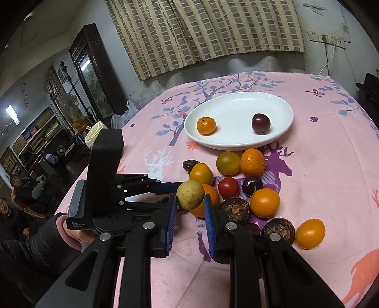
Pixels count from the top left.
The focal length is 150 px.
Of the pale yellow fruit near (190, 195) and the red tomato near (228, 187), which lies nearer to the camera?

The pale yellow fruit is closest.

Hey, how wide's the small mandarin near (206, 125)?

Something like 4.3 cm.

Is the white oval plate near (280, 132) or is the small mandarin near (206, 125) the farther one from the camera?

That would be the small mandarin.

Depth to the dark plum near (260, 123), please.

Roughly 24.6 cm.

